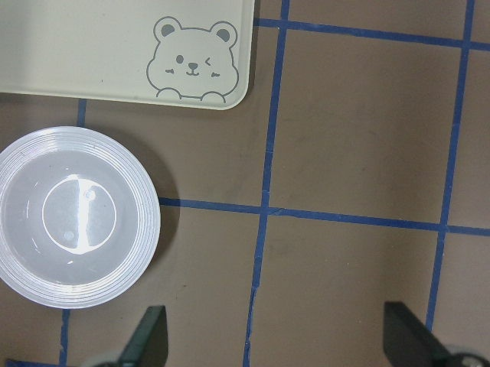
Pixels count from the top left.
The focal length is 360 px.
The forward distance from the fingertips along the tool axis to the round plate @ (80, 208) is 29.7 cm.
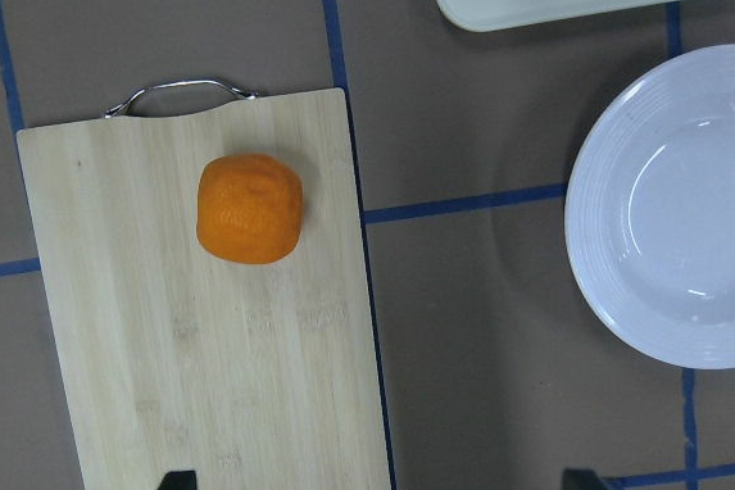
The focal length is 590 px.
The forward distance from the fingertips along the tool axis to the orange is 21.3 cm.
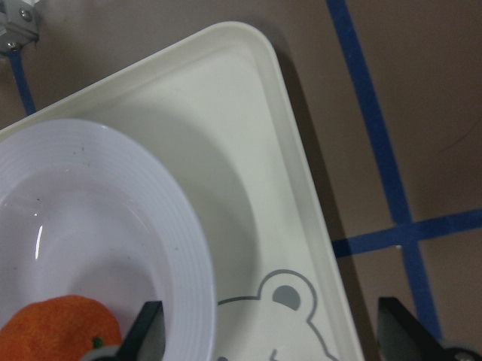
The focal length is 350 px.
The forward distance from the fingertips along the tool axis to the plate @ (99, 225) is 8.7 cm.
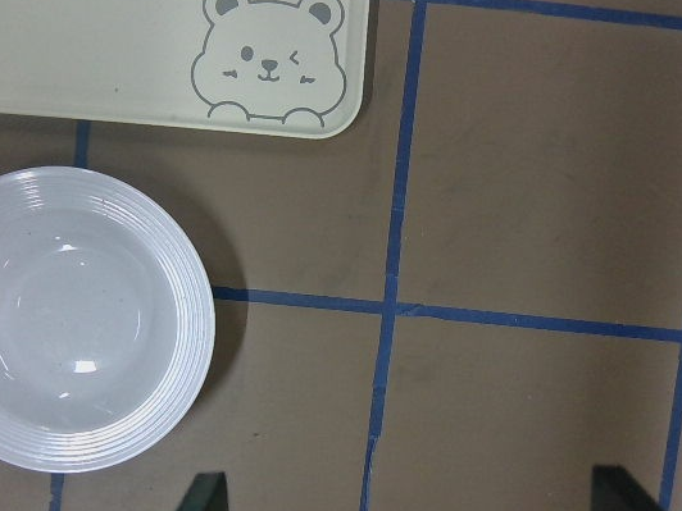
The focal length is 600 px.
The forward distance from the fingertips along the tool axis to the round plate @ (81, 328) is 29.6 cm.
